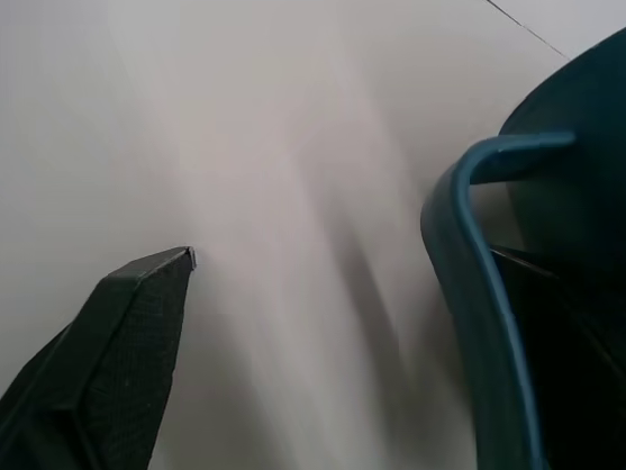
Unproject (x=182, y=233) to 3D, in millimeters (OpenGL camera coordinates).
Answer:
(-31, 0, -104)

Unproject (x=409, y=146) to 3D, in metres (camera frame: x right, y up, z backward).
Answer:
(0.027, 0.024, -0.121)

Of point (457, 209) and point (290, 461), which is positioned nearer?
point (457, 209)

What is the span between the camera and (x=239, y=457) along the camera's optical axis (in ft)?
0.29

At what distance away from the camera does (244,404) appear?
0.09m

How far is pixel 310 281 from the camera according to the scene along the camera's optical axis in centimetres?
10.4

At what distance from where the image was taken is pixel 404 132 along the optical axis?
0.404ft

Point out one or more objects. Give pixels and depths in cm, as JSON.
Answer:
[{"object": "loop handle", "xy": [475, 281], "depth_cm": 6.3}]

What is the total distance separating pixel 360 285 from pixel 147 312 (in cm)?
5.0

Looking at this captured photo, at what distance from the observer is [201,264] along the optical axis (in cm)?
10.2

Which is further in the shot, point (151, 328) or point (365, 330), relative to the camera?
point (365, 330)

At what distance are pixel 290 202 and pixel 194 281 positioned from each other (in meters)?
0.03

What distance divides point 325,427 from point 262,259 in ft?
0.13

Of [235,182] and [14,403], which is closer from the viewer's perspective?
[14,403]

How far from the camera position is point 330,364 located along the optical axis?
3.84 inches

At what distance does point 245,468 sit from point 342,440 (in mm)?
20

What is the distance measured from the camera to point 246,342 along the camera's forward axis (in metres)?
0.10

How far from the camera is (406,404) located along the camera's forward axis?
9.7 cm
